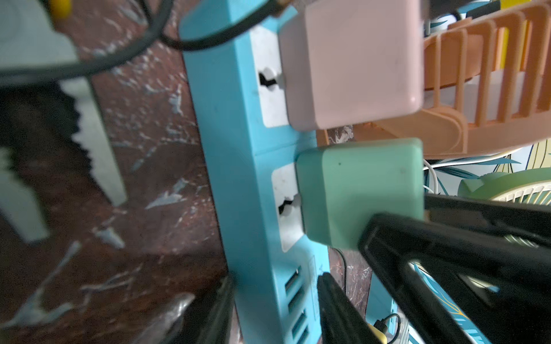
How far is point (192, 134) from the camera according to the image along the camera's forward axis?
3.30 inches

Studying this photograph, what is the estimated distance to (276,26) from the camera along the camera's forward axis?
0.252 feet

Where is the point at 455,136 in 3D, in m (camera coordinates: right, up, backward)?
(0.099, 0.018, -0.105)

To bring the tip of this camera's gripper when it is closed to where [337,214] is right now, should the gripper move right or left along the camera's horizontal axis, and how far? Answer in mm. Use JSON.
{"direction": "right", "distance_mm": 27}

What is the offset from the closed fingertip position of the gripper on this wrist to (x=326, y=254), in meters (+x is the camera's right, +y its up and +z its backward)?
(0.031, 0.003, -0.020)

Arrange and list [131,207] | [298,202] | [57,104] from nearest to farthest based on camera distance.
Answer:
[57,104]
[131,207]
[298,202]

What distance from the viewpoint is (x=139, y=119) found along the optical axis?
0.069 meters

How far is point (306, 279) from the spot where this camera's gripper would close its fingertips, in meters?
0.017

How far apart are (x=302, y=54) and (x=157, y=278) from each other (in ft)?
0.321

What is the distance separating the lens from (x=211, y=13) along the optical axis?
6.5 centimetres

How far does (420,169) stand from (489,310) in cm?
7.4

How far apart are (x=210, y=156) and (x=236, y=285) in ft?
0.200

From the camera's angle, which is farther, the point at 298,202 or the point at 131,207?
the point at 298,202

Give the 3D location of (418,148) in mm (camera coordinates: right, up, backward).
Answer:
(51, 8, -68)

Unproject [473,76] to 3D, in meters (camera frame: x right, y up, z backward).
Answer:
(0.125, 0.055, -0.121)

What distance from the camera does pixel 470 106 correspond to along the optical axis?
0.114 m

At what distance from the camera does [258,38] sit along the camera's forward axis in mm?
70

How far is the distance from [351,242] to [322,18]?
0.269 ft

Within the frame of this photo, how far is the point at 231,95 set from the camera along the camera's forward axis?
70mm

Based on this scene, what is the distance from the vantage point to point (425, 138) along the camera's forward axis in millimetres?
113

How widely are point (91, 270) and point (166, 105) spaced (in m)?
0.057

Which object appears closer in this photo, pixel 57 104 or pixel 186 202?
pixel 57 104

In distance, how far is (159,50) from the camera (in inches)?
2.90

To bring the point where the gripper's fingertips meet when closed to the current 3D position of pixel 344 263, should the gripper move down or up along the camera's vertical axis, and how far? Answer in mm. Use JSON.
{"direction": "down", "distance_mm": 44}

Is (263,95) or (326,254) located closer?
(263,95)

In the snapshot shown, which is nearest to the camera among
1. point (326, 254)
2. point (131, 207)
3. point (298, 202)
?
point (131, 207)

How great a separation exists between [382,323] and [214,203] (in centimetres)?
28.1
